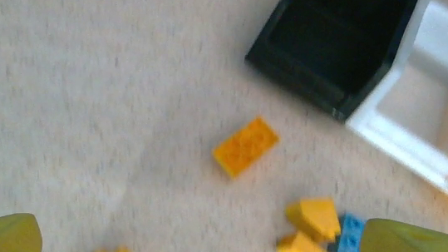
What direction, left or right, puts the gripper in line with the orange brick?
right
How far ahead along the tool axis is the orange brick from the TCP? Give it in centimeters. Digits only.
18.7
